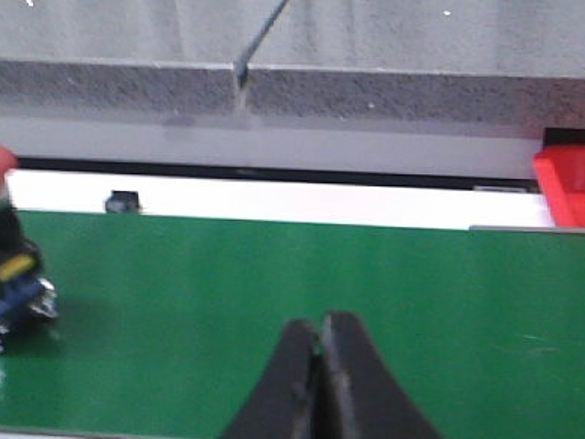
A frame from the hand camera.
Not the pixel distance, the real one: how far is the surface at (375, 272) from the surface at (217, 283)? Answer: Around 73 mm, point to point.
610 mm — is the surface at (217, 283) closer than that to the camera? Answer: yes
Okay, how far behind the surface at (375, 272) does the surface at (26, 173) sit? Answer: Roughly 251 mm.
